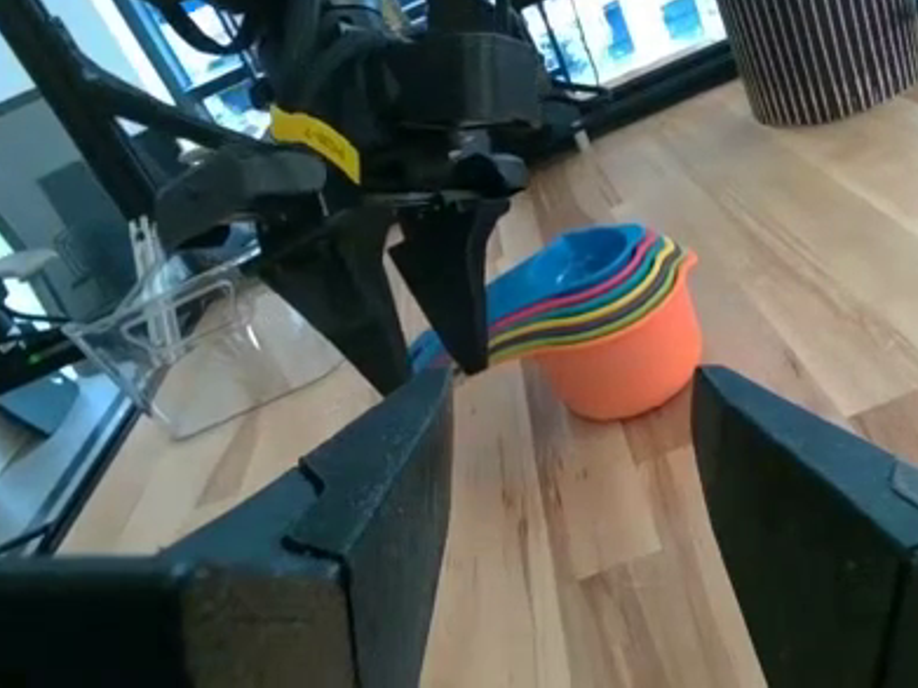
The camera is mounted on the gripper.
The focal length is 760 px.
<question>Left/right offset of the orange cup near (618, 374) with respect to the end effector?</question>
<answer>3.8 cm to the right.</answer>
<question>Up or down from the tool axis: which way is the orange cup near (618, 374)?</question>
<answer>Down.</answer>
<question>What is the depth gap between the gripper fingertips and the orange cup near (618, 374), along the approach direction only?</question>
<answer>21.1 cm.</answer>
